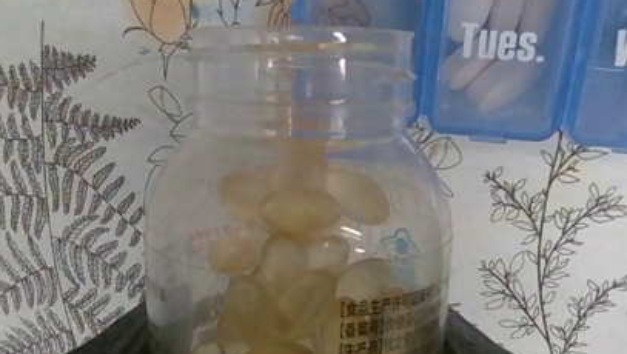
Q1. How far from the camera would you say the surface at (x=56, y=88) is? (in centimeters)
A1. 18 centimeters.

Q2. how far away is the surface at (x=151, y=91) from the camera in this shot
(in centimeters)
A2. 18 centimeters.

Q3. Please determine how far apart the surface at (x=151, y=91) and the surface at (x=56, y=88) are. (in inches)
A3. 1 inch.

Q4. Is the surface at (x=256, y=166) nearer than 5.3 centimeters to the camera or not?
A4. No.

